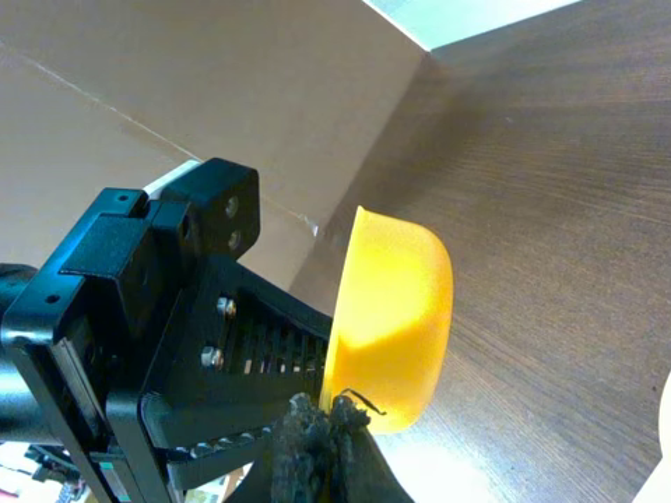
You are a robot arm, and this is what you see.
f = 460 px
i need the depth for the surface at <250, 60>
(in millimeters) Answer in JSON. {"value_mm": 794}
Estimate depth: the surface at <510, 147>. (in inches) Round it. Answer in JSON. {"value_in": 21}
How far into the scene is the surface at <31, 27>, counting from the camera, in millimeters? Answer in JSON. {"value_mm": 692}
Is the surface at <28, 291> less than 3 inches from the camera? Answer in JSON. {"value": false}
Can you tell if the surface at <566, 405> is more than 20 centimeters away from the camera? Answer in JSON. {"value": true}
